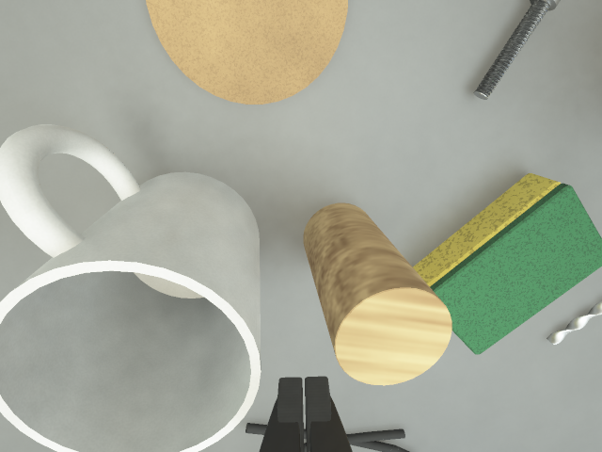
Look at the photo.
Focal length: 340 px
1. The mug seen at (129,327) — depth? I need it in cm.
16.3 centimetres
2. Which lies at the greater depth: the bolt seen at (514,45) or the cylinder seen at (372,299)?
The bolt
3. If you stretched a string from the bolt seen at (514,45) straight to the sponge seen at (513,260), how long would it be? I need it in cm.
10.9 centimetres
4. What's the depth to the sponge seen at (513,260)? I need it in cm.
18.7 centimetres
5. distance the mug seen at (129,327) and the cylinder seen at (372,299)
I need it in cm.
12.1 centimetres
